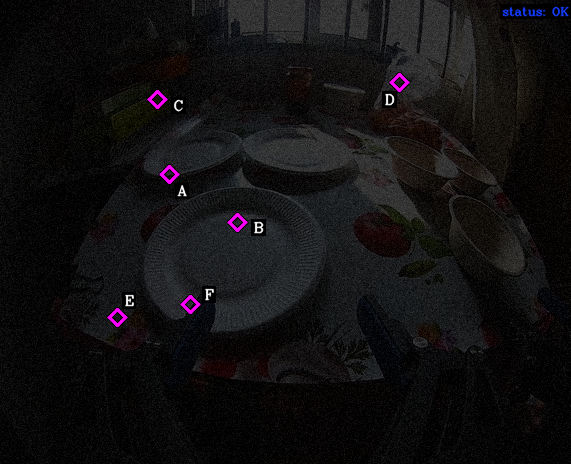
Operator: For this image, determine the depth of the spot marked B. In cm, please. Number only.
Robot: 22.8
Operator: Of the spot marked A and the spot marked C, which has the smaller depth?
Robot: spot marked A
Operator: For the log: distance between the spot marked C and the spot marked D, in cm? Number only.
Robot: 66.1
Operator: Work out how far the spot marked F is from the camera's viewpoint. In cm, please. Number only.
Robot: 16.0
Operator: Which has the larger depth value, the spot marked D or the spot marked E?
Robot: spot marked D
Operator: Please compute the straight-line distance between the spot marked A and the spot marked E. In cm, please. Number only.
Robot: 20.5
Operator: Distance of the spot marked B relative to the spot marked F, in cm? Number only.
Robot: 10.1
